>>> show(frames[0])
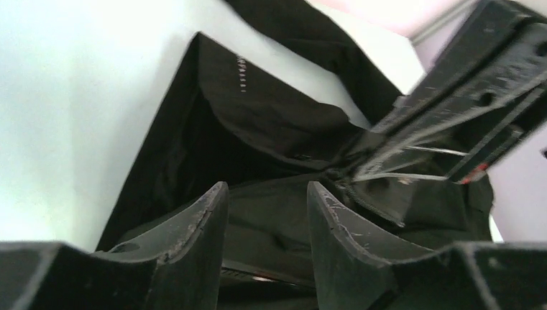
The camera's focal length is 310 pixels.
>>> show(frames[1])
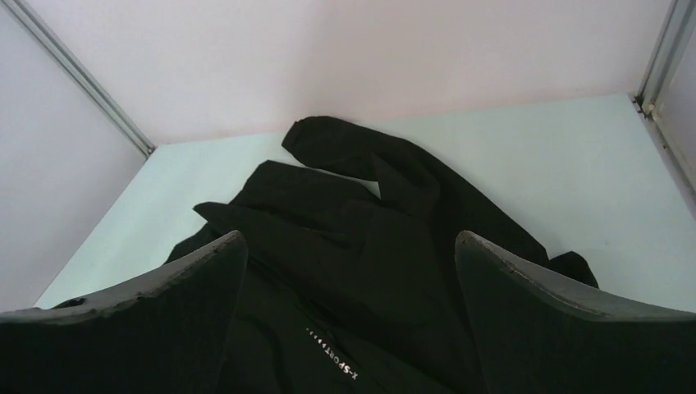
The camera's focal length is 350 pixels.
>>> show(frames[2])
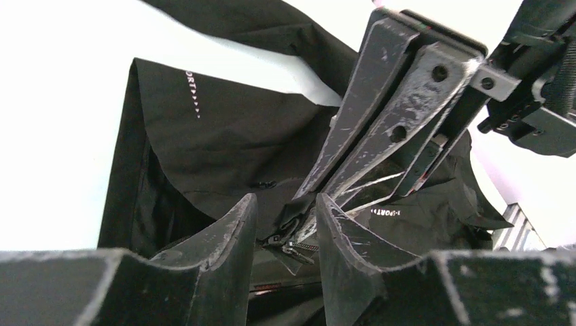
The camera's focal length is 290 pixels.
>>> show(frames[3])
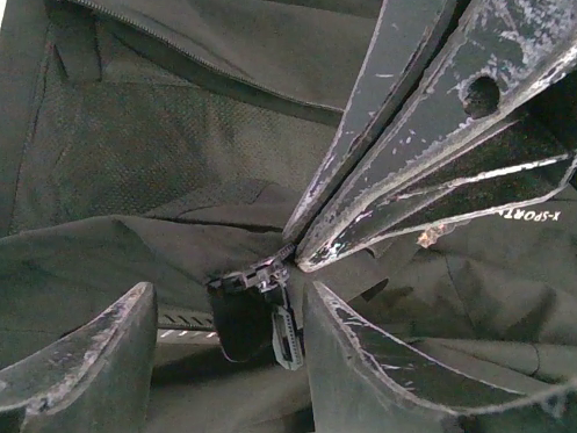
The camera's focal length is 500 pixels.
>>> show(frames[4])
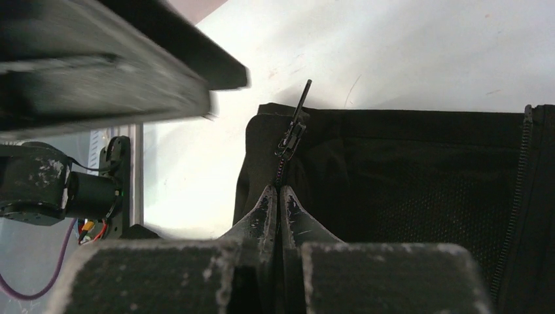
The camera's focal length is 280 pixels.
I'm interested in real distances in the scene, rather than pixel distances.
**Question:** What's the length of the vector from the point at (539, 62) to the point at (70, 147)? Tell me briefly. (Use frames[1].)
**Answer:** roughly 1.03 m

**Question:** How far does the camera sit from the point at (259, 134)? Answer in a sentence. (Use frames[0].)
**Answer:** Its depth is about 0.41 m.

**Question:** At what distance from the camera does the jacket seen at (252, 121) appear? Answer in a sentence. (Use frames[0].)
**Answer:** I'd say 0.40 m.

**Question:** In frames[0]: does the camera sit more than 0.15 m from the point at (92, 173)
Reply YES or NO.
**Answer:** YES

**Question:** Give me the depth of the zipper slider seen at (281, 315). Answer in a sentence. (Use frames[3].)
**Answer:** It's roughly 0.14 m from the lens.

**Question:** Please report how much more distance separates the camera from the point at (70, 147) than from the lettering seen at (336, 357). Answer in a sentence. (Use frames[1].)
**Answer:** The point at (70, 147) sits 0.39 m further back.

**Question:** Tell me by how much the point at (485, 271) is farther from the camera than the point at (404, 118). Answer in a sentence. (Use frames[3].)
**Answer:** My estimate is 0.22 m.

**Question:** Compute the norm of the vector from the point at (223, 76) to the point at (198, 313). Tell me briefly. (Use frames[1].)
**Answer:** Approximately 0.78 m.

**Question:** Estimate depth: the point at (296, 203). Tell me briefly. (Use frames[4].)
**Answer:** 0.11 m or so.

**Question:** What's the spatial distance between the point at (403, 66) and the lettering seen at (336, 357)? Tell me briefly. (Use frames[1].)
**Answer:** Just about 0.53 m.

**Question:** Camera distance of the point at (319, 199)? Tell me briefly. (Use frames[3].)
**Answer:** Estimated at 0.15 m.

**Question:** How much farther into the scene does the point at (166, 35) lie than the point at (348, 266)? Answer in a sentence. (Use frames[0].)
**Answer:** My estimate is 0.32 m.

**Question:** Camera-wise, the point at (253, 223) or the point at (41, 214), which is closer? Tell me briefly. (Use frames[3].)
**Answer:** Closer: the point at (253, 223)

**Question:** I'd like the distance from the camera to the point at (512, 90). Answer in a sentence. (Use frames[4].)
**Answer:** The camera is 0.21 m from the point at (512, 90).

